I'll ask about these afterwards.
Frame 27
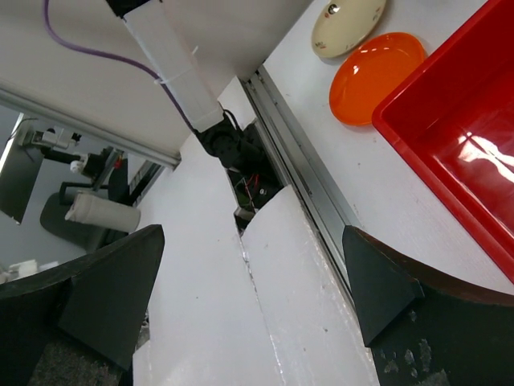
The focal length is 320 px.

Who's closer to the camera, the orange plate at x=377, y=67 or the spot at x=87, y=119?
I'd say the orange plate at x=377, y=67.
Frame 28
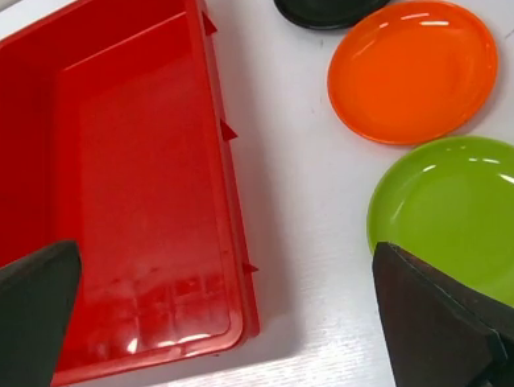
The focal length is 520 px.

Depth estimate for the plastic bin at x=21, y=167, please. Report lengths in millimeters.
About 607 mm from the camera.
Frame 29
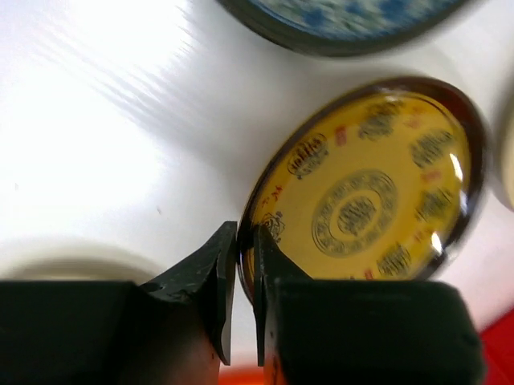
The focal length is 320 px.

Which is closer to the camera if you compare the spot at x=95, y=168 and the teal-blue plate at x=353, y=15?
The teal-blue plate at x=353, y=15 is closest.
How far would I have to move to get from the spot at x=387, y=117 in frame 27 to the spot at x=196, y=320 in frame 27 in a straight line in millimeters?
Straight line: 515 mm.
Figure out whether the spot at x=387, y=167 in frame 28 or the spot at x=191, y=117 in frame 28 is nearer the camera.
Pretty sure it's the spot at x=387, y=167 in frame 28.
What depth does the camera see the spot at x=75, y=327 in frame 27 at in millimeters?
The spot at x=75, y=327 in frame 27 sits about 81 mm away.
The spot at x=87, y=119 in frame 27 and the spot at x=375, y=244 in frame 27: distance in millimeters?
Around 828 mm.
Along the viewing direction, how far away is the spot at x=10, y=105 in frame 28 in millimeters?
About 624 mm from the camera.
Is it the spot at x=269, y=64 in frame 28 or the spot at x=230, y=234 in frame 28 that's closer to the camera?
The spot at x=230, y=234 in frame 28, by the look of it.
